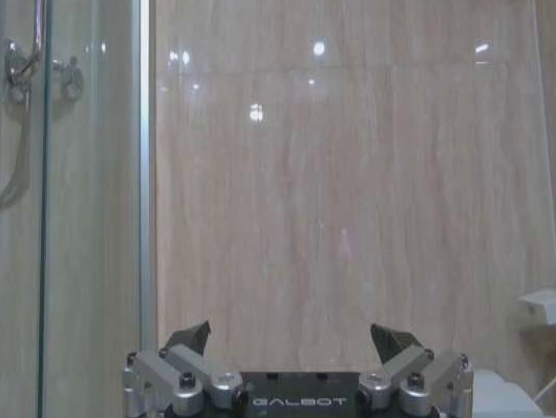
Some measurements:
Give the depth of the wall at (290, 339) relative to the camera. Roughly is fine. ~83 cm.
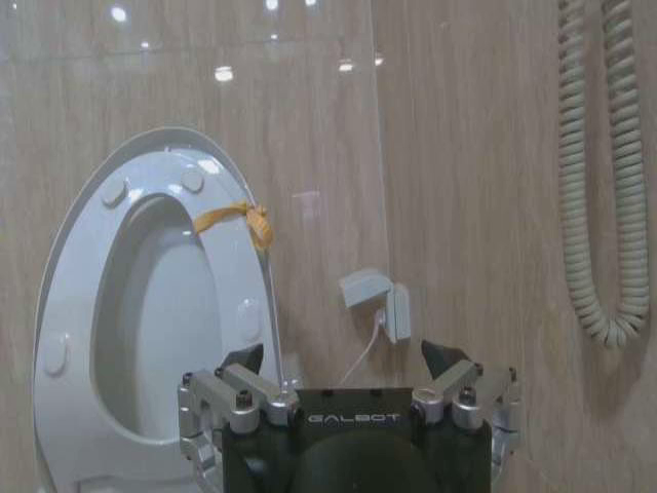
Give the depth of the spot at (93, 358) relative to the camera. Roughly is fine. ~51 cm.
